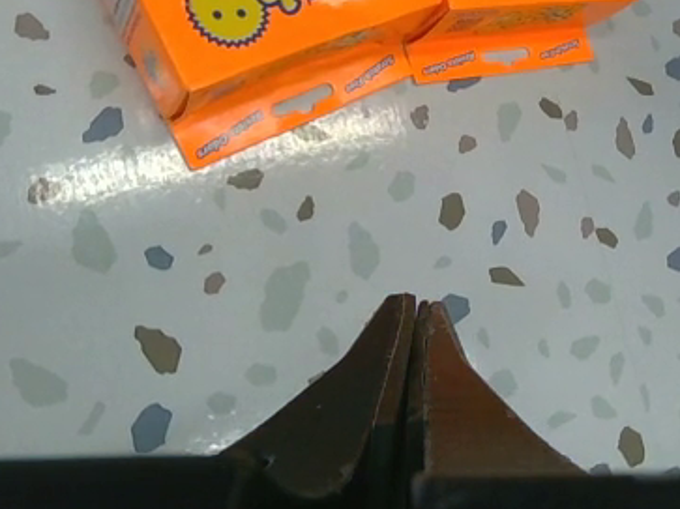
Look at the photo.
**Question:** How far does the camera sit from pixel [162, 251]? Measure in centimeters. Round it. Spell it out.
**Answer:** Twenty-seven centimetres.

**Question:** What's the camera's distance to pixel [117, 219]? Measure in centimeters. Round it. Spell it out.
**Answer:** Twenty-six centimetres.

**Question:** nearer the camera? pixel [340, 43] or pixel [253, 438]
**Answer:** Pixel [253, 438].

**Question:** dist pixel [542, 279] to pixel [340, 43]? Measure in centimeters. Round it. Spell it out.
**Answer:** Fourteen centimetres.

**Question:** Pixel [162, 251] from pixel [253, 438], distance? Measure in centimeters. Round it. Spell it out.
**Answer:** Nineteen centimetres.

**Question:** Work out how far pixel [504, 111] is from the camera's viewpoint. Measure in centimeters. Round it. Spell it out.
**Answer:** Thirty-two centimetres.

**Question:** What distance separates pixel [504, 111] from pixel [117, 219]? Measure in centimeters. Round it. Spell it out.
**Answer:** Seventeen centimetres.

